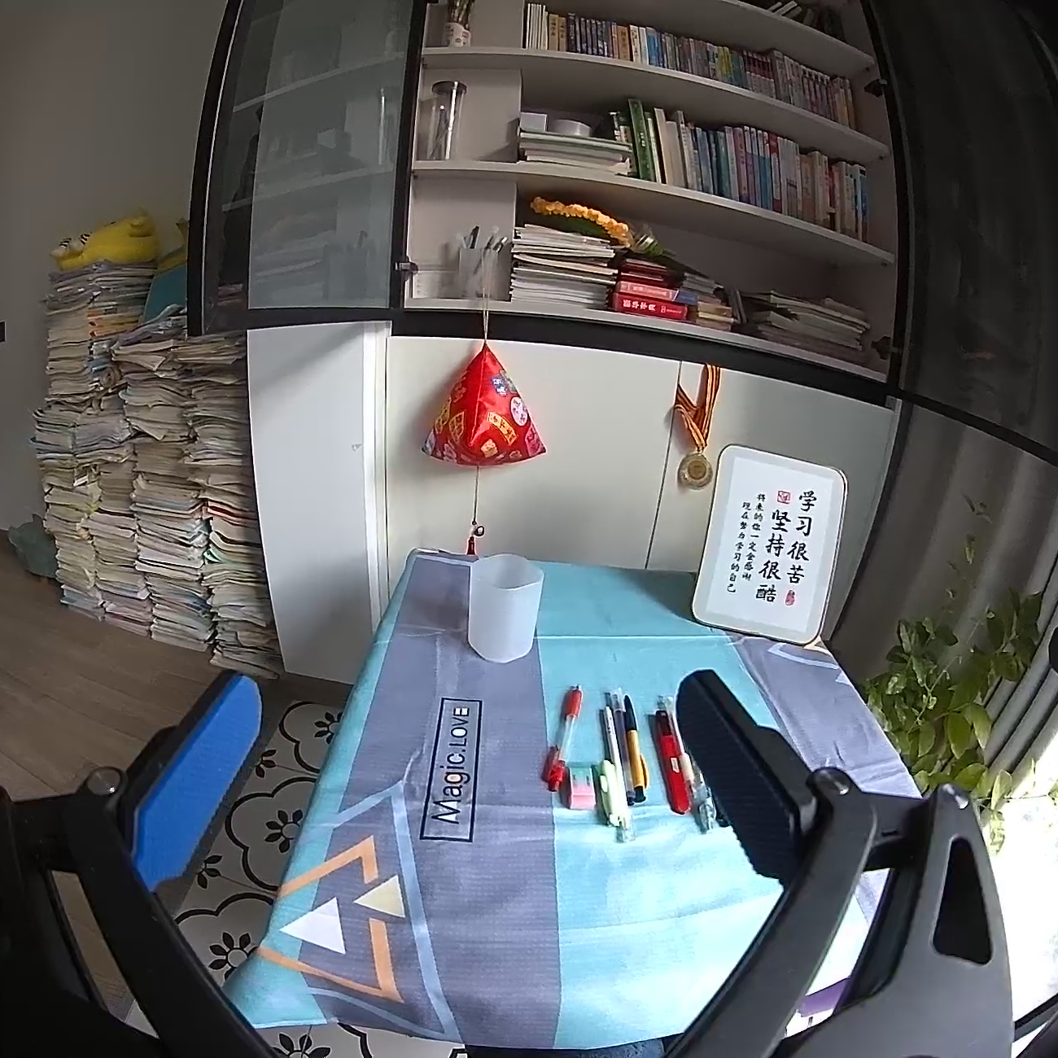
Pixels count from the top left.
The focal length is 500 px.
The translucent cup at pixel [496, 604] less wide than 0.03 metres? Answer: no
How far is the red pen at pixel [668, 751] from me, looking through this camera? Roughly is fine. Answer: 0.40 metres
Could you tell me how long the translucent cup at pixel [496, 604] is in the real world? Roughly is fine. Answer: 0.12 metres
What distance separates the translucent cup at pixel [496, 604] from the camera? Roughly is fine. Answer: 0.50 metres
